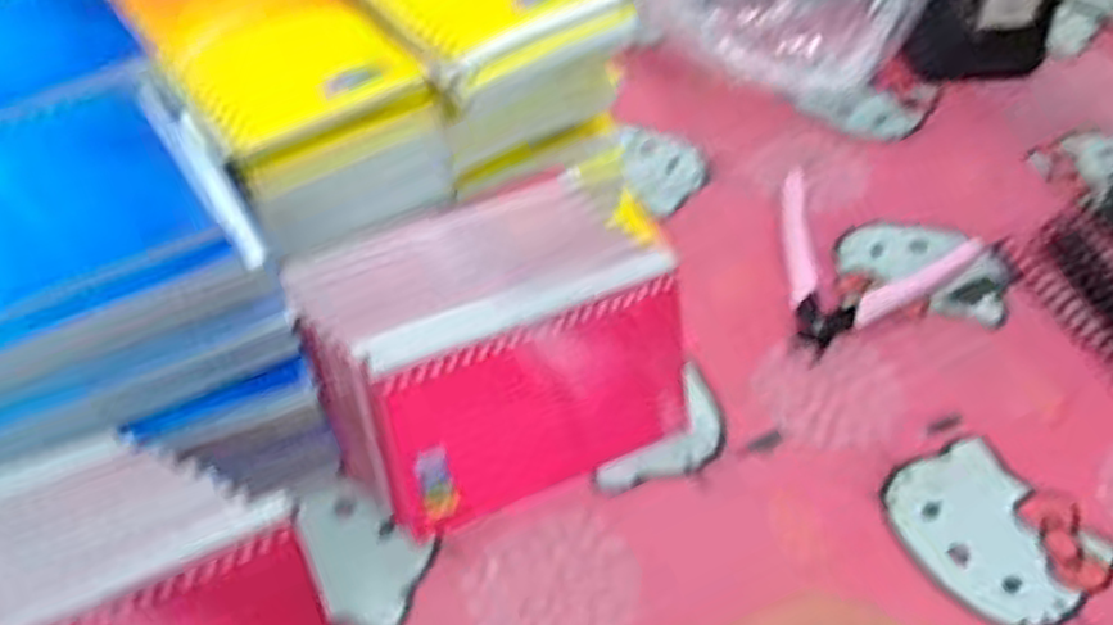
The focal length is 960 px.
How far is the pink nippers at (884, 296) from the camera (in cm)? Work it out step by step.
Endpoints: (782, 248), (985, 248)
True size ~ 10.0 cm
Apparent size = 985 - 782 = 203 px
Depth = focal length * true size / apparent size = 960 * 10.0 / 203 = 47.3 cm
